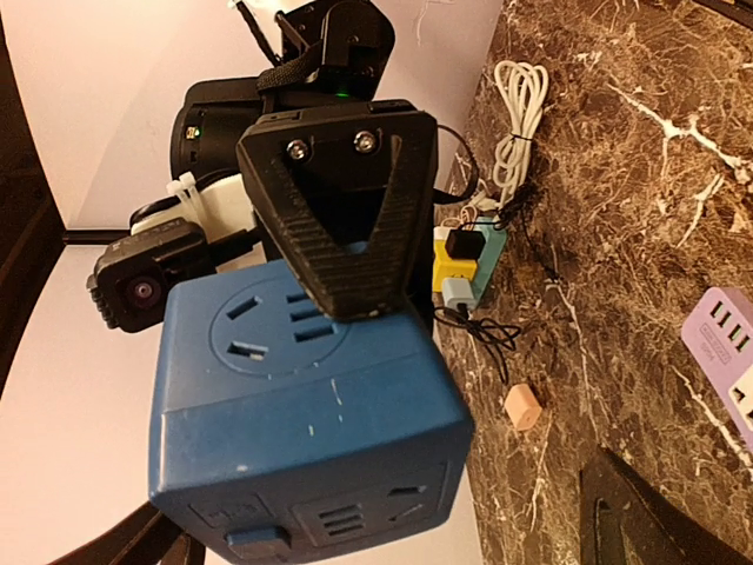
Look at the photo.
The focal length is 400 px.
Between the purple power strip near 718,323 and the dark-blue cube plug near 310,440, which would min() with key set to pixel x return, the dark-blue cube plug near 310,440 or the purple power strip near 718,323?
The dark-blue cube plug
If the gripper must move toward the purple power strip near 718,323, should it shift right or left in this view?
Right
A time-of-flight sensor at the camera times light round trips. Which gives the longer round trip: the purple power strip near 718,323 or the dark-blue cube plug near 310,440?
The purple power strip
